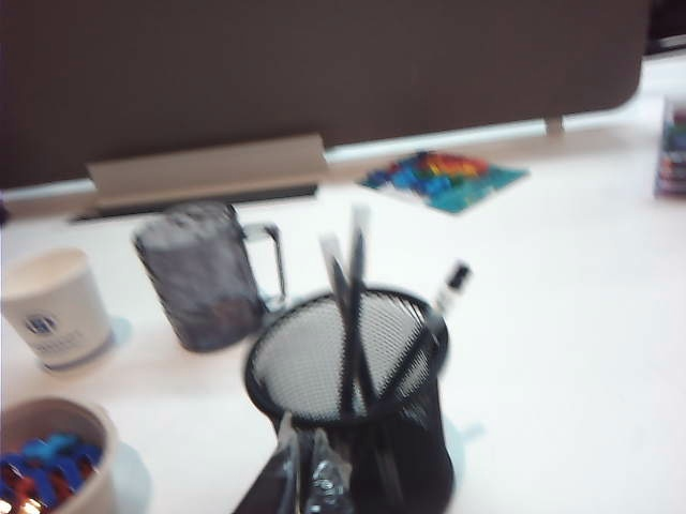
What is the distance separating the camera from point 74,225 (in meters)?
0.694

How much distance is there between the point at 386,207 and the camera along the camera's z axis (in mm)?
566

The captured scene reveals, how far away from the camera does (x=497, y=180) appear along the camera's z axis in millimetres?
572

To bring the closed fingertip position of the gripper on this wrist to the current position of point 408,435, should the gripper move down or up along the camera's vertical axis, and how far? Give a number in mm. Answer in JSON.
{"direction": "down", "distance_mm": 37}

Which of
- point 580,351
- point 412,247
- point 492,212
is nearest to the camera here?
point 580,351

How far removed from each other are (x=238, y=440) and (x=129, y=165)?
571 mm

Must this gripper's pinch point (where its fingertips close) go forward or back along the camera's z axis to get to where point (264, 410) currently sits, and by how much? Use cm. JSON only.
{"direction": "forward", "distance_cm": 9.9}

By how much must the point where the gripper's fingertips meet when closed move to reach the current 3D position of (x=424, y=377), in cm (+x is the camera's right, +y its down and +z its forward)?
(3.8, 1.0, 9.2)

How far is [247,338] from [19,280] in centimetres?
18.3

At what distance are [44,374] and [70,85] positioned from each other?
19.74 inches

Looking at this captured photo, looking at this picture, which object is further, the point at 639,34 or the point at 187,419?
the point at 639,34

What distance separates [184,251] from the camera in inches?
13.22

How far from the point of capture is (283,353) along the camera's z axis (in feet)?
0.790

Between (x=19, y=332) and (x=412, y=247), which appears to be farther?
(x=412, y=247)

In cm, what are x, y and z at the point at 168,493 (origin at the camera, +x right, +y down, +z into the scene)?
(-10.2, 13.5, 27.8)

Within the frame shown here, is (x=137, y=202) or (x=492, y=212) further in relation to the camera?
(x=137, y=202)

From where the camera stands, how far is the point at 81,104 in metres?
0.734

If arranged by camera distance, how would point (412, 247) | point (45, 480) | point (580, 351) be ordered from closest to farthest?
point (45, 480) < point (580, 351) < point (412, 247)

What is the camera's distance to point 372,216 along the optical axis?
55.0 centimetres

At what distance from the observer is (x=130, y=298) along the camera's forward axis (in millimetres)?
481

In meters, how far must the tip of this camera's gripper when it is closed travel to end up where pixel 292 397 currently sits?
0.153

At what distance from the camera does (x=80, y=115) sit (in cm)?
74.4

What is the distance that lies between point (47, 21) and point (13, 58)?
0.283 ft

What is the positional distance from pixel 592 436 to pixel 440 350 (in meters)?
0.126

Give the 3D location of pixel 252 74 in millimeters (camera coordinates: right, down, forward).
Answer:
(-135, -253, 682)

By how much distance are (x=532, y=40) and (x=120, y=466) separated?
2.083 feet

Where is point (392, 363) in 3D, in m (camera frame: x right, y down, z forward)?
(0.022, 0.055, 0.246)
